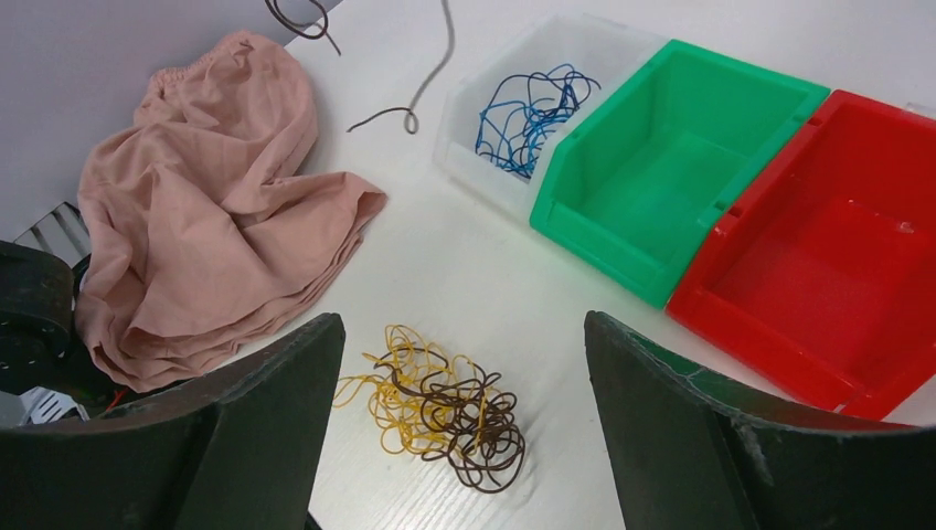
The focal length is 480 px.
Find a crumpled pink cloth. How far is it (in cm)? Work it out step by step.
Location: (200, 232)
Opposite edges: (80, 291), (317, 136)
Size in pixels = sqrt((317 - 80)^2 + (291 - 136)^2) = 283 px
True size ≈ 25.9 cm
Depth = focal length * true size / size in pixels = 480 * 25.9 / 283 = 43.9 cm
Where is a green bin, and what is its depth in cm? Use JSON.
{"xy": [674, 166], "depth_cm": 40.3}
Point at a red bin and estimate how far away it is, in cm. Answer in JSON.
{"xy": [840, 232], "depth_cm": 33.9}
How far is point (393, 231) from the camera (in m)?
0.446
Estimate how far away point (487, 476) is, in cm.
31.5
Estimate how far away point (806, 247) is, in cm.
34.0
